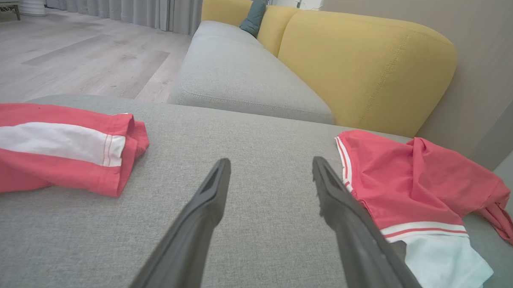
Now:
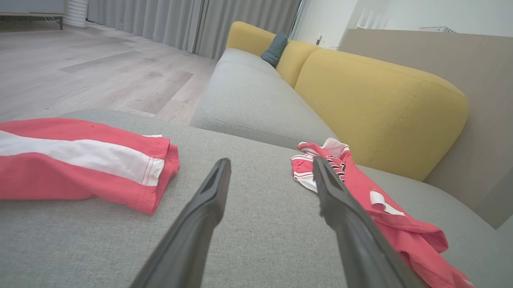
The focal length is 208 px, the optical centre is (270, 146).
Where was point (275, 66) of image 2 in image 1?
[255, 35]
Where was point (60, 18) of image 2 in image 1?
[15, 8]
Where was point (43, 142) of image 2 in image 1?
out of view
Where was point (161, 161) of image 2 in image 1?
[121, 138]
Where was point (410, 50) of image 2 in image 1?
[394, 2]
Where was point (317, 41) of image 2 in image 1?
[298, 4]
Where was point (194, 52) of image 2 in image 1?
[168, 29]
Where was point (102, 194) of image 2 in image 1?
[56, 181]
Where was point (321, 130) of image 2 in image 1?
[307, 96]
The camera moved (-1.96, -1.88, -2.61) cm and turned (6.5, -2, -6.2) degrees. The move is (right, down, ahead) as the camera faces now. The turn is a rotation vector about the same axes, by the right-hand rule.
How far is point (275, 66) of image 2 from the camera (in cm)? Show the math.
Match in image 1: (255, 35)
Lens distortion: small
Corrected for the turn = (255, 35) rotated by (-6.5, 2, 6.2) degrees = (273, 63)
Shift in y = 63 - 66 = -3 px, too small to triangulate
Estimated depth ~ 239.7 cm
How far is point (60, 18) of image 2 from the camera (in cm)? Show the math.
Match in image 1: (15, 8)
Lens distortion: too large to triangulate
Estimated depth ~ 211.0 cm
